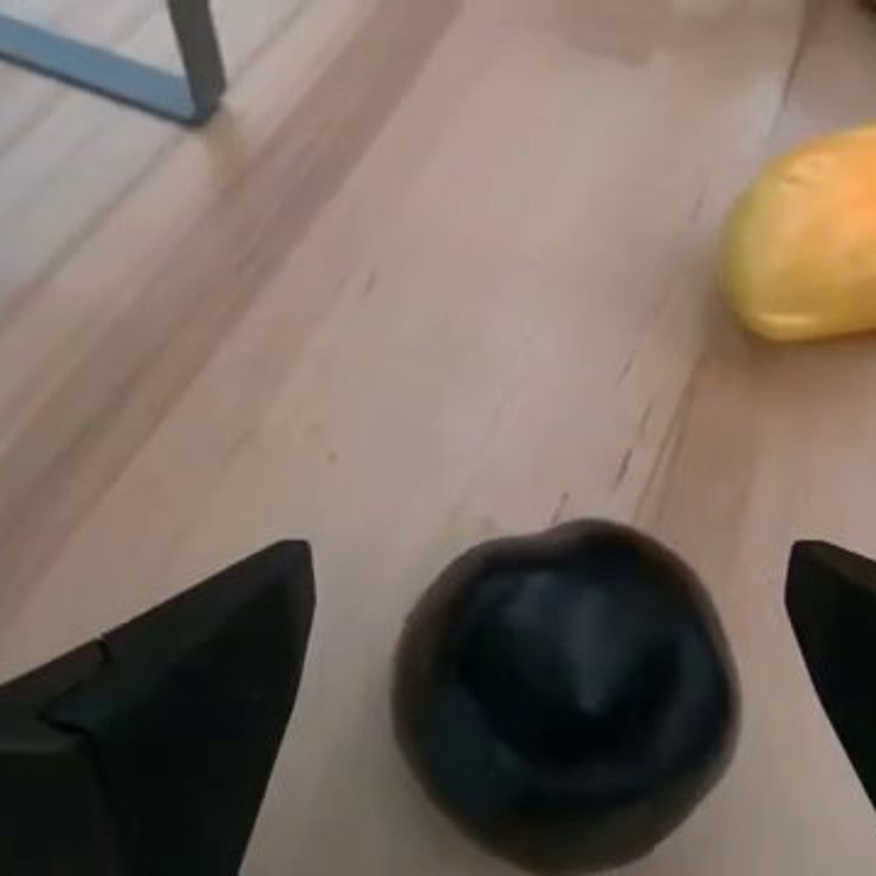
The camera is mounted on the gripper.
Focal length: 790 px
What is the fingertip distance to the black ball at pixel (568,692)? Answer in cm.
1.8 centimeters.
